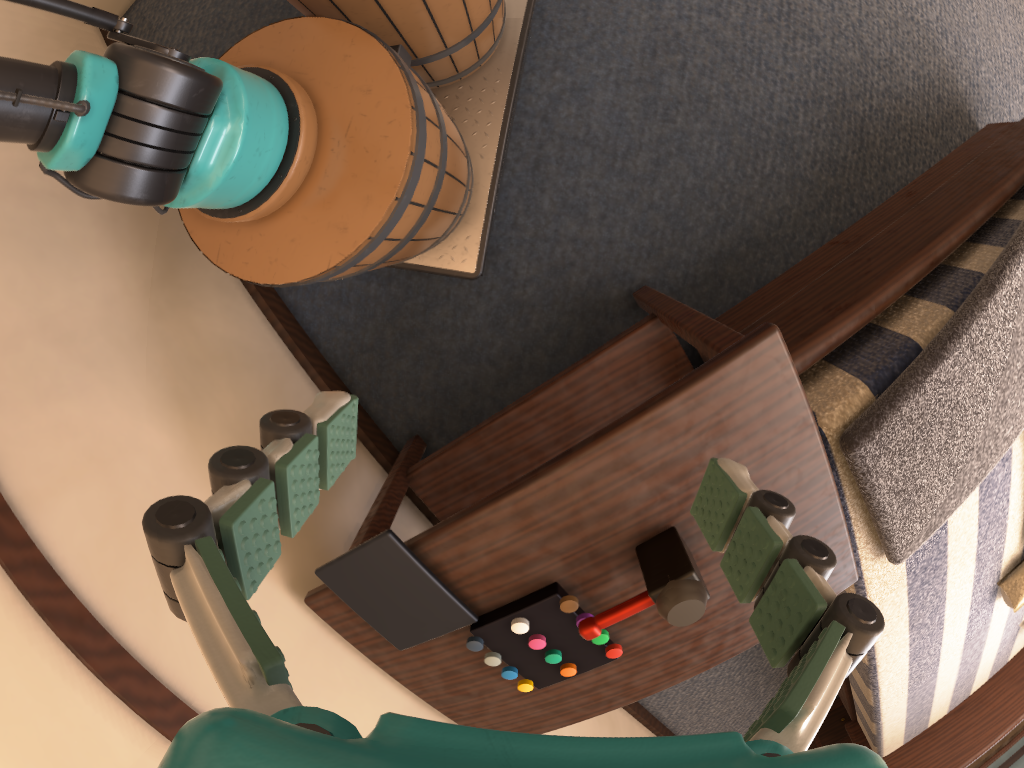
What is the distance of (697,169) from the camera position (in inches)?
44.19

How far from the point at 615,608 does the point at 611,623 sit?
0.02 metres

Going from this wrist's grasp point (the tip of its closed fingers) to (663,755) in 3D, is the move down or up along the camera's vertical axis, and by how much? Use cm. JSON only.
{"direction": "down", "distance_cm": 1.7}

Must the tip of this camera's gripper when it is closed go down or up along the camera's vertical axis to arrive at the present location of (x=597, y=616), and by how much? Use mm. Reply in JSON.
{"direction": "down", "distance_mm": 309}

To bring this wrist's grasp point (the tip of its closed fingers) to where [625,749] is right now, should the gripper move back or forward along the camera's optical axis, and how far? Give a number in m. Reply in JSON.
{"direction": "back", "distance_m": 0.108}

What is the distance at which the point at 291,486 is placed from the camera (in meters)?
0.10

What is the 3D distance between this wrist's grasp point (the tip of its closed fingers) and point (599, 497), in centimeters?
51.3

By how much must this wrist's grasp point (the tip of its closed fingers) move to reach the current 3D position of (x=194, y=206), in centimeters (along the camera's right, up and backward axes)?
(-33.8, 20.9, -23.5)

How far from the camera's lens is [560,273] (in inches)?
48.61

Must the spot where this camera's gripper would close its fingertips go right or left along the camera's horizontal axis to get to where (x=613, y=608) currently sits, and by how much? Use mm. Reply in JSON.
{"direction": "right", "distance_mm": 137}

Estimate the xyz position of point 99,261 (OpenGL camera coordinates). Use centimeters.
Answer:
(-88.5, 26.3, -69.9)

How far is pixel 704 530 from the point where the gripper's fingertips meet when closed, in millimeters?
61

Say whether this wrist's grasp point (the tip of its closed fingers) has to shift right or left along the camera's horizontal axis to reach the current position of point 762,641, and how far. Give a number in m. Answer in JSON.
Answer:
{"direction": "right", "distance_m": 0.055}

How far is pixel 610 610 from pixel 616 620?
0.02 meters

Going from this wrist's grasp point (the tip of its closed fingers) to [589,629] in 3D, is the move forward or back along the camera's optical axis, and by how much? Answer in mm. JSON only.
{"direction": "forward", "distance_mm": 442}

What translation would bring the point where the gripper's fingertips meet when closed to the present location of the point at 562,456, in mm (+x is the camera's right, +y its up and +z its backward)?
(62, -74, -479)

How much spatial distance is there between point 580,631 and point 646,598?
0.347 ft

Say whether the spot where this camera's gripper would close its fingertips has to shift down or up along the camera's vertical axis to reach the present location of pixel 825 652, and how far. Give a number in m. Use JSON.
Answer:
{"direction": "down", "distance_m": 0.027}

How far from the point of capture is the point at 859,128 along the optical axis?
1.03 metres

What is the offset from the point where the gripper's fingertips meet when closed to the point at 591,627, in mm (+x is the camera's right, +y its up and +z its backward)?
(105, -320, -443)
